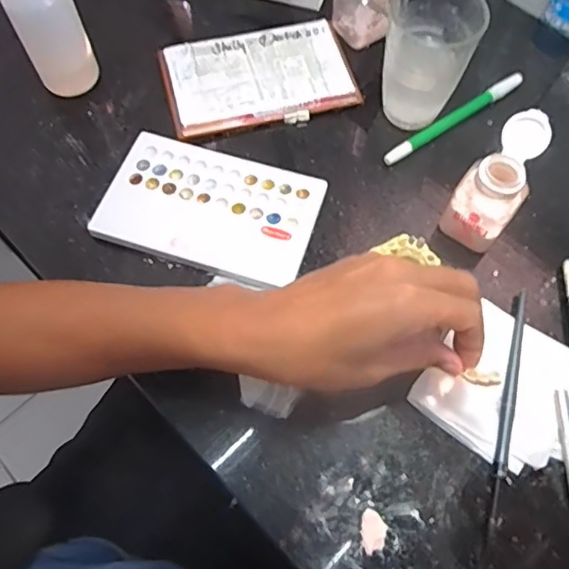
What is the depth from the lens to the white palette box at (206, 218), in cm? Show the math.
Opposite edges: (111, 182), (310, 239)
Real size across the view ≈ 15.5 cm
Size in pixels = √((310 - 111)² + (239 - 182)²) = 207 px
Focal length ≈ 550 px
Distance from the camera = focal length · real size / size in pixels = 550 · 15.5 / 207 = 41.2 cm
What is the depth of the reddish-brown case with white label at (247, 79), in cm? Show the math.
Opposite edges: (166, 94), (347, 60)
Real size across the view ≈ 15.3 cm
Size in pixels = √((347 - 166)² + (94 - 60)²) = 184 px
Distance from the camera = focal length · real size / size in pixels = 550 · 15.3 / 184 = 45.7 cm
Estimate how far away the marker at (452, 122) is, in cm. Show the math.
Opposite edges: (383, 161), (523, 76)
Real size across the view ≈ 13.5 cm
Size in pixels = √((523 - 383)² + (161 - 76)²) = 164 px
Distance from the camera = focal length · real size / size in pixels = 550 · 13.5 / 164 = 45.3 cm
